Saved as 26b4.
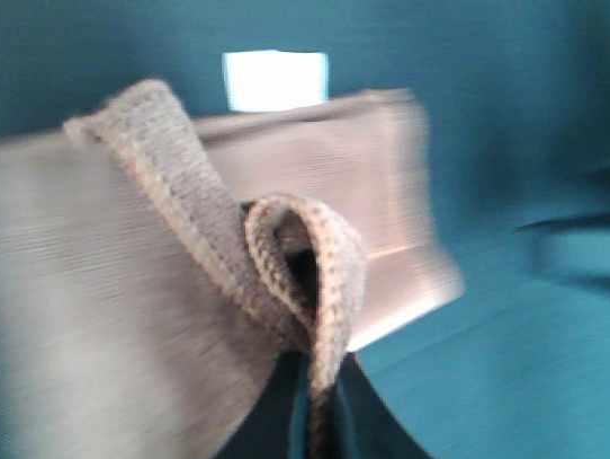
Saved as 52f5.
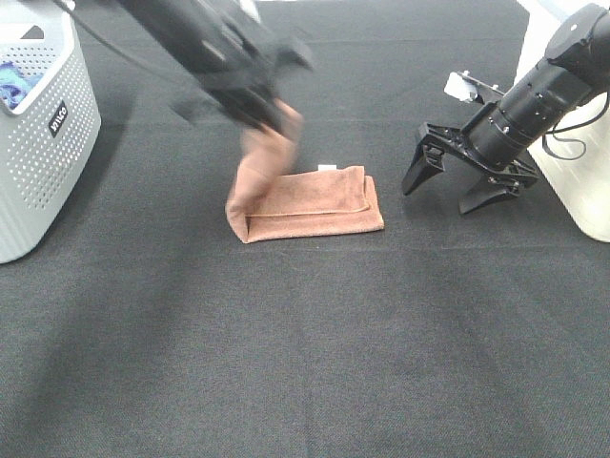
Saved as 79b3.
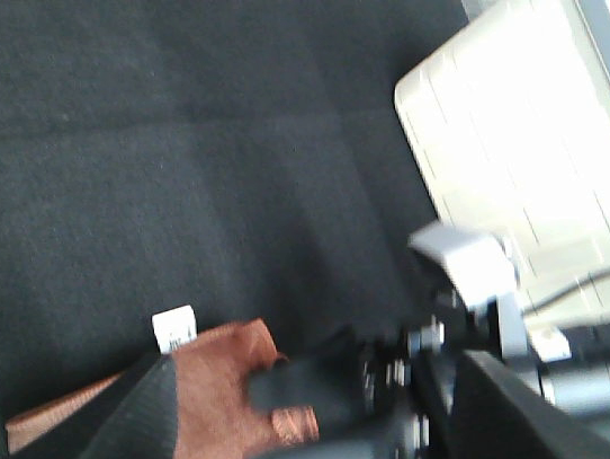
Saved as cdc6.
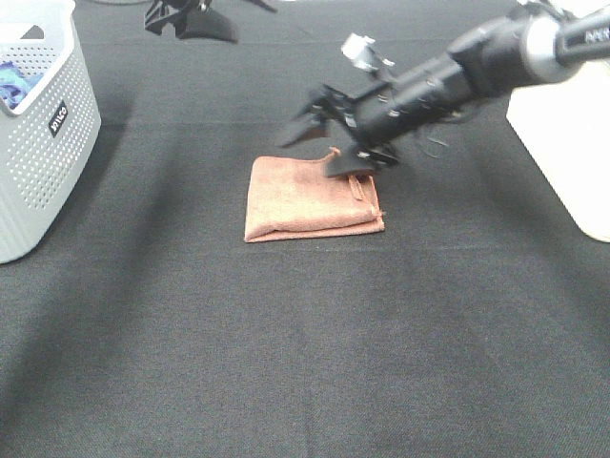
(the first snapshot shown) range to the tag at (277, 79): 247 mm
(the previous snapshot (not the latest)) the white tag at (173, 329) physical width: 27 mm
